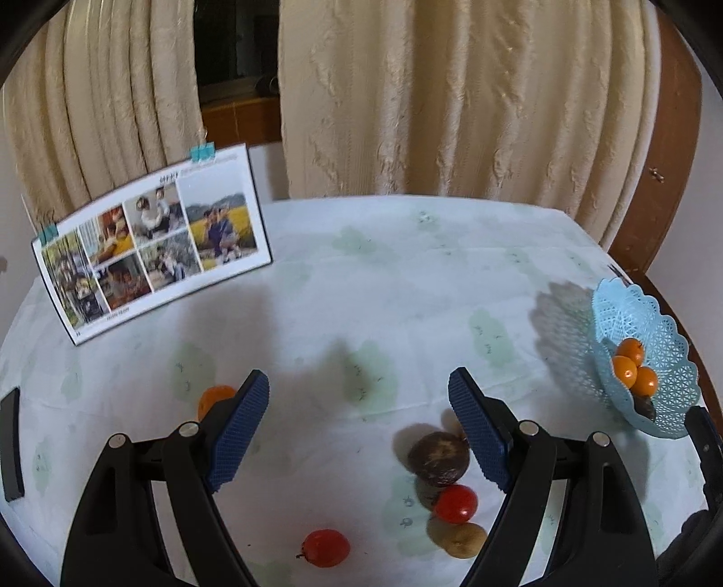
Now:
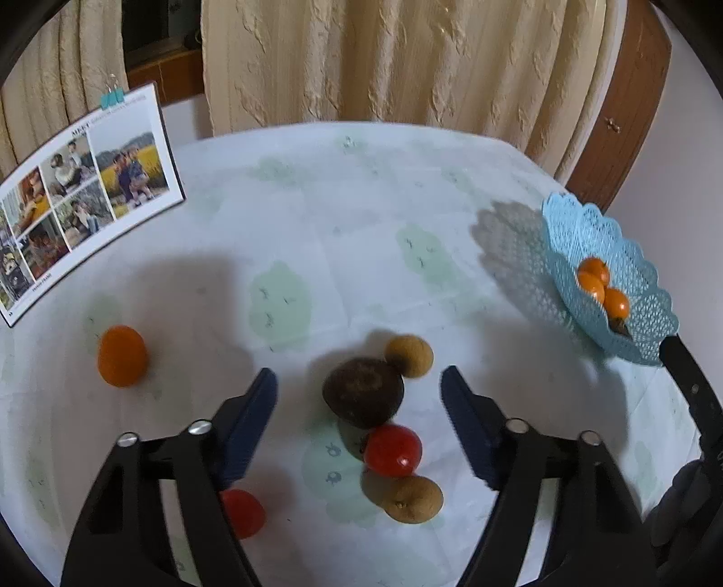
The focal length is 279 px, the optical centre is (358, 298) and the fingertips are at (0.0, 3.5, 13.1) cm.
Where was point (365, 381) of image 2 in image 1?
[443, 452]
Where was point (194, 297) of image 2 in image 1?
[293, 366]
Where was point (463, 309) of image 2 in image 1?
[519, 391]
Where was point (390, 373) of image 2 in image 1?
[462, 447]
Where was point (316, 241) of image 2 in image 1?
[398, 322]
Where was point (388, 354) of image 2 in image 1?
[459, 431]
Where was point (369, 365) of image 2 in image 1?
[447, 440]
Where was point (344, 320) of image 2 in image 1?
[425, 399]
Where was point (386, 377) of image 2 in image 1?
[459, 450]
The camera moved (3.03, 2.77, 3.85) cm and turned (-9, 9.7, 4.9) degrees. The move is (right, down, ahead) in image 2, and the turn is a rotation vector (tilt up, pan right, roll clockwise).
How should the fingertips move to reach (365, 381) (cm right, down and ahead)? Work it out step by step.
Same point in image 1: (443, 452)
Lens distortion: too large to triangulate
Depth by eye ~ 13.4 cm
Right of the camera ~ 0.3 cm
Down from the camera ~ 4.2 cm
From the fingertips = (right, down, depth) - fingertips = (0.3, 4.2, 13.4) - (0.0, 3.5, 13.1) = (0.3, 0.7, 0.3) cm
Between the fingers? yes
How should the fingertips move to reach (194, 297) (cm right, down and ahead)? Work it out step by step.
Same point in image 1: (293, 366)
Lens distortion: too large to triangulate
Depth by eye ~ 17.6 cm
Right of the camera ~ -11.8 cm
Down from the camera ~ 0.0 cm
From the fingertips = (right, down, depth) - fingertips = (-11.8, 0.0, 17.6) - (0.0, 3.5, 13.1) = (-11.8, -3.5, 4.5) cm
Between the fingers? no
